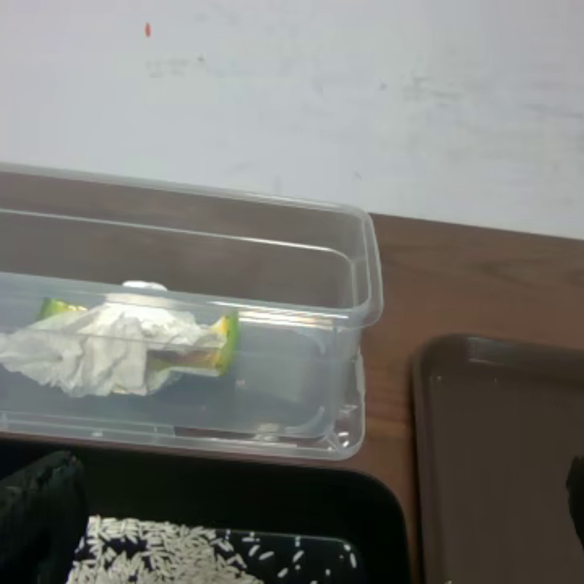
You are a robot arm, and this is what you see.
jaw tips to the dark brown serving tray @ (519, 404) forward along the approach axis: 22.1 centimetres
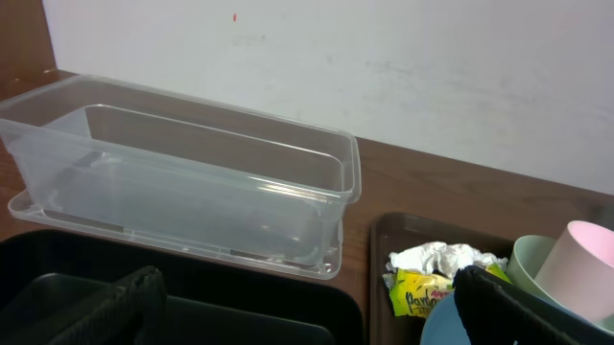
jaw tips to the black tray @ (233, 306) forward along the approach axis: 11.2 centimetres
